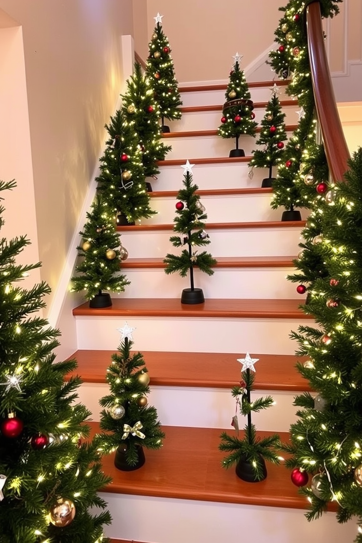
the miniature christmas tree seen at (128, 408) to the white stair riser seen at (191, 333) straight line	0.65 m
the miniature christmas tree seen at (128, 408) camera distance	2.05 m
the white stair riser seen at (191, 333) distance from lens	2.60 m
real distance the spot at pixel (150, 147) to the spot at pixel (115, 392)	2.02 m
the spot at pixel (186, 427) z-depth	2.33 m
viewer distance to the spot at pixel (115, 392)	2.02 m
